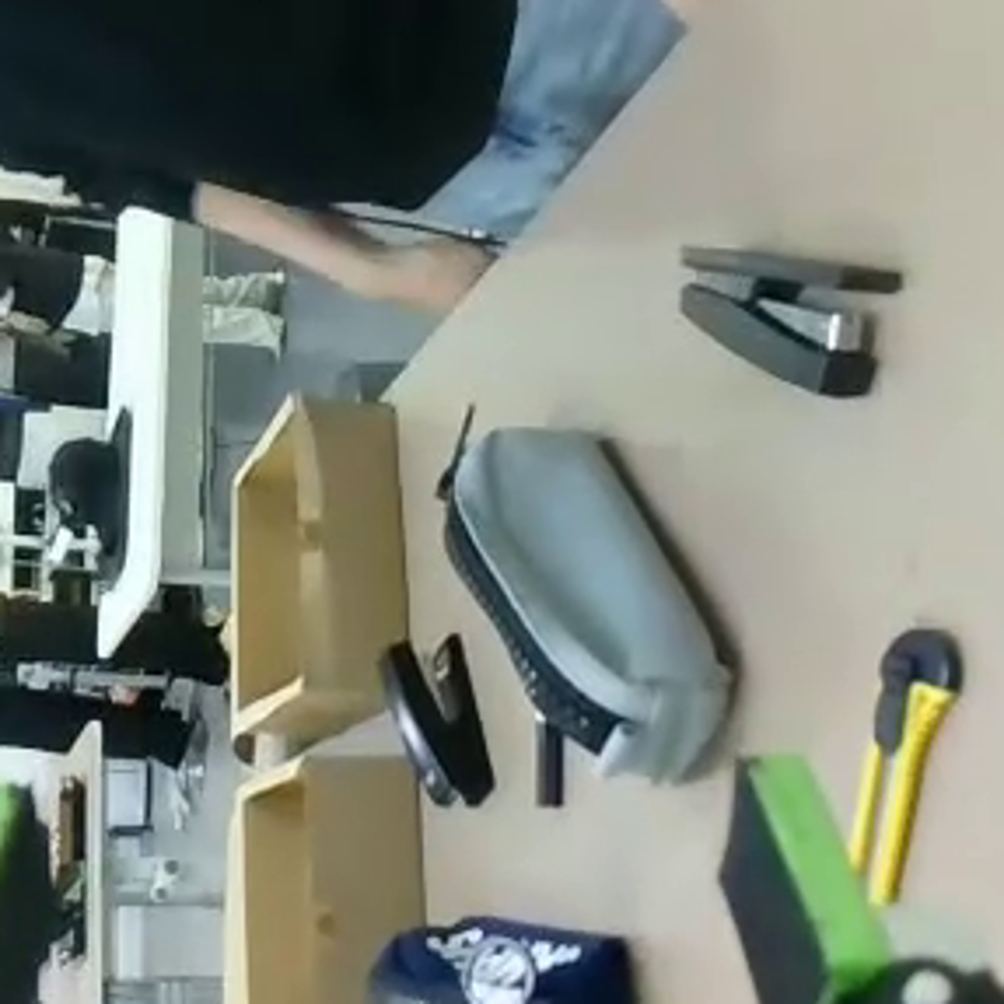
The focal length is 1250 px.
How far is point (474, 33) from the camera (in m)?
0.744
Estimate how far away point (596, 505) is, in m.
0.615
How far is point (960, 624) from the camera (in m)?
0.416
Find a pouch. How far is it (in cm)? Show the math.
Location: (585, 603)
Edges: (504, 642), (671, 546)
Apparent size = sqrt((671 - 504)**2 + (642 - 546)**2) = 193 px
Real size ~ 9.6 cm
Distance from the camera = focal length * real size / apparent size = 1250 * 9.6 / 193 = 62.2 cm
